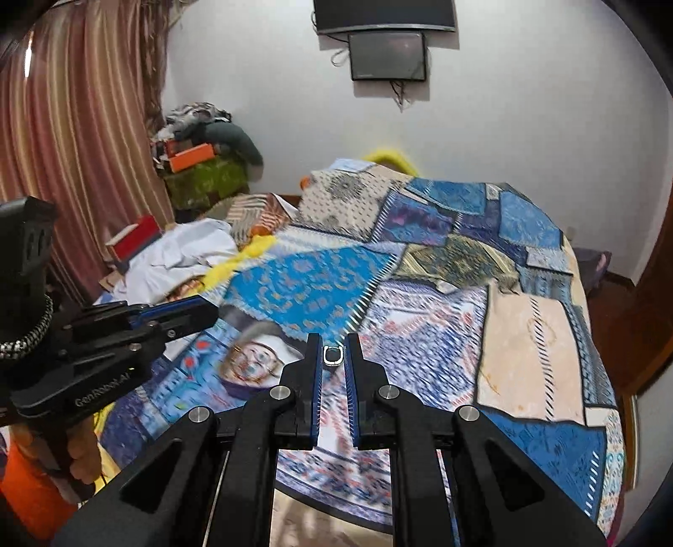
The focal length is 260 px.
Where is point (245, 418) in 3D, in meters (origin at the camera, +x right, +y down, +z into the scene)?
(-0.024, 0.040, 0.064)

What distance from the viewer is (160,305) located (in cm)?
14.9

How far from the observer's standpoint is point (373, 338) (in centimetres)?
31.7

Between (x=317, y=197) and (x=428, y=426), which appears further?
(x=317, y=197)

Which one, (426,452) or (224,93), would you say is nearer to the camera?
(426,452)

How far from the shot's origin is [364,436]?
6.4 centimetres

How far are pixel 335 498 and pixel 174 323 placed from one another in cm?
16.7

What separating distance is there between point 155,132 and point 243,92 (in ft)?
2.686

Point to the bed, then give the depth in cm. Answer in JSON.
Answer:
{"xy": [526, 358], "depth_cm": 24.0}

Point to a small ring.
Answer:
(332, 354)

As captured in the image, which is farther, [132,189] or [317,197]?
[132,189]

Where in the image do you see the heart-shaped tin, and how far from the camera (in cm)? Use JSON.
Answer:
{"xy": [253, 362], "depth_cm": 28.1}

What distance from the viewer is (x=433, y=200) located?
0.685 metres

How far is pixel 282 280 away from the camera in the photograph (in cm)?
41.0

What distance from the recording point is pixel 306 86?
1.233 metres

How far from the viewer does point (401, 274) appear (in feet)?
1.432

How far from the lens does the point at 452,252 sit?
0.461 m

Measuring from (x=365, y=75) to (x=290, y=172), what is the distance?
83.4 centimetres

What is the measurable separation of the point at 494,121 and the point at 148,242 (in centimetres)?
185.3

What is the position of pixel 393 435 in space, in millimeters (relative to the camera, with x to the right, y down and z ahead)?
(19, 45, 63)
